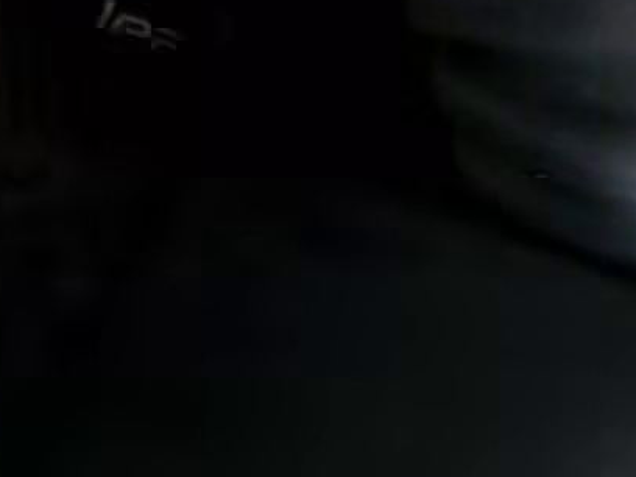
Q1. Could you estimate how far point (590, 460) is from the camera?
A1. about 2.8 inches

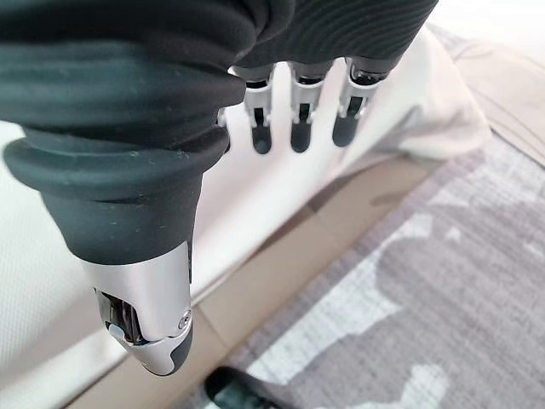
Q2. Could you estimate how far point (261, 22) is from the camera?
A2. about 2.3 inches

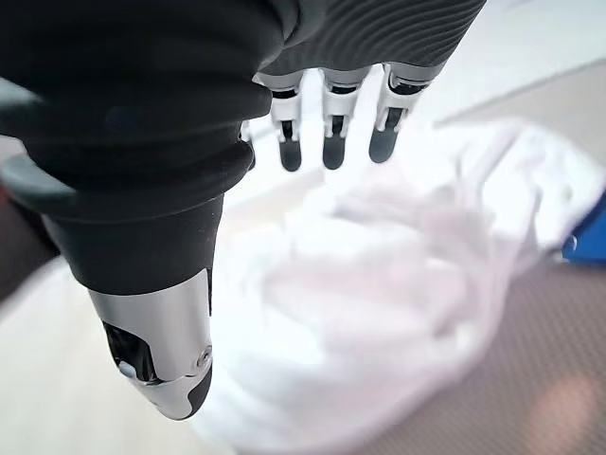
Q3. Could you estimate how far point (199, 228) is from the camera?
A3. about 2.6 inches

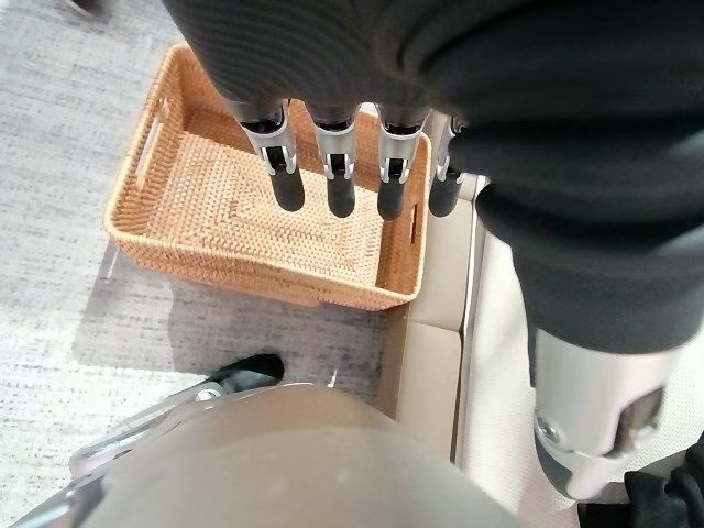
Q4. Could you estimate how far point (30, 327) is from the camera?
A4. about 19.2 inches

